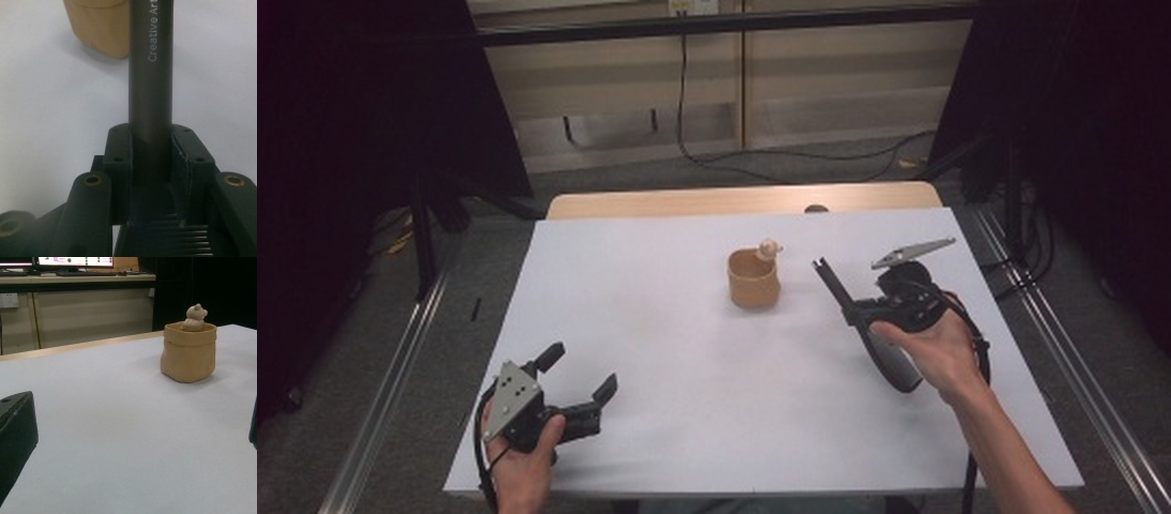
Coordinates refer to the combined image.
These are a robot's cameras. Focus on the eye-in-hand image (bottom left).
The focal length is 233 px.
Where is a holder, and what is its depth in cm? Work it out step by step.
Pixel: (188, 352)
Edges: (164, 351), (214, 353)
Apparent span = sqrt((214 - 164)**2 + (353 - 351)**2) = 50 px
Actual span ~ 7.4 cm
Distance from the camera = focal length * actual span / apparent span = 233 * 7.4 / 50 = 34.5 cm
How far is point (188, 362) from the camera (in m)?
0.331
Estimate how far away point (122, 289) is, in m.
1.573
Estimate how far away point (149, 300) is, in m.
1.700
